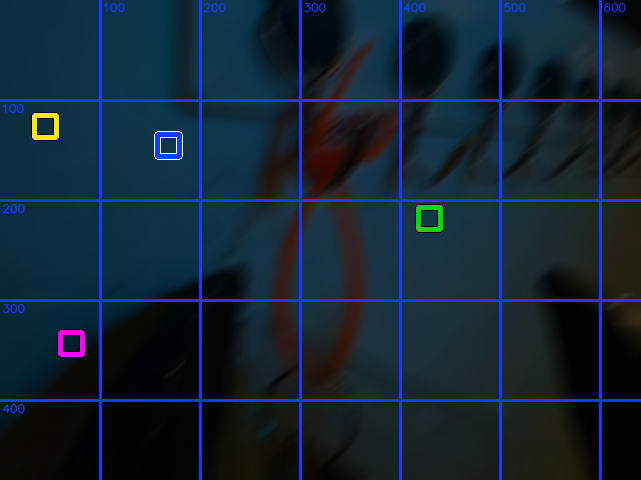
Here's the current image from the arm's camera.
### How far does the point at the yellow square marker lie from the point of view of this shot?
approx. 0.09 metres

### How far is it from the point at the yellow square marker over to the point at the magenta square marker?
approx. 0.04 metres

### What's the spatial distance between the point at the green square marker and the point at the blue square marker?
approx. 0.10 metres

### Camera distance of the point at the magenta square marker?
approx. 0.10 metres

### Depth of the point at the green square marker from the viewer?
approx. 0.18 metres

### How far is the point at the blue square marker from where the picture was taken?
approx. 0.10 metres

